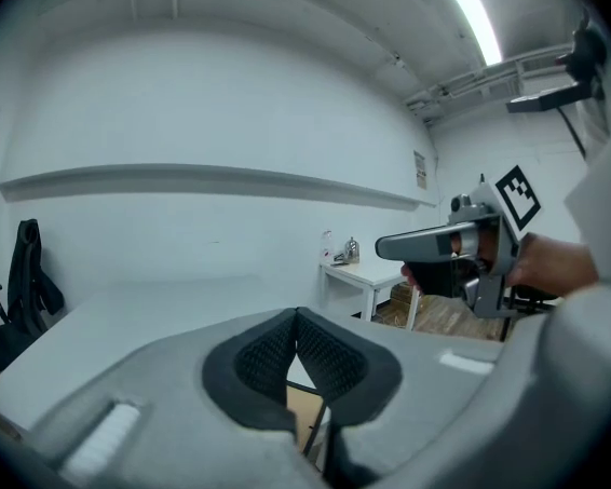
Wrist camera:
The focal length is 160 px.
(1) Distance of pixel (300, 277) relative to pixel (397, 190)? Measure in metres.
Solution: About 1.518 metres
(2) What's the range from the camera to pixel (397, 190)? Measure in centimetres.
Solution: About 175.4 centimetres
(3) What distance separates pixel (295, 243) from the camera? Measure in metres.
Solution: About 1.337 metres
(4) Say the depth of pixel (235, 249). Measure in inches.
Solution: About 44.0 inches
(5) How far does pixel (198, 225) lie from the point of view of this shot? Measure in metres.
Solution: About 0.977 metres
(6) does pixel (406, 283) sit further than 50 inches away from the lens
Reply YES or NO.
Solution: YES
